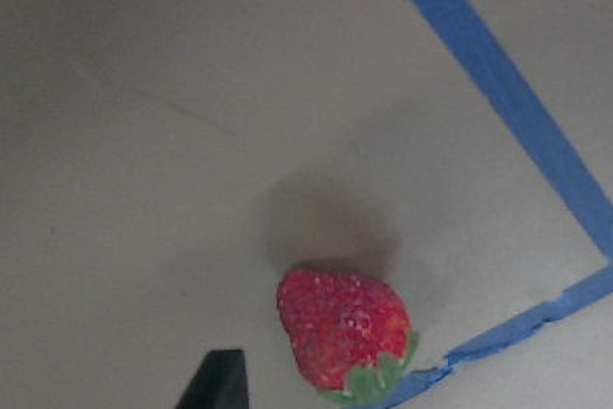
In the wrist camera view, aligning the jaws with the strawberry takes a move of 27mm left and 2mm up.
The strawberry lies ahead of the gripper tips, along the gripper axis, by 19mm.
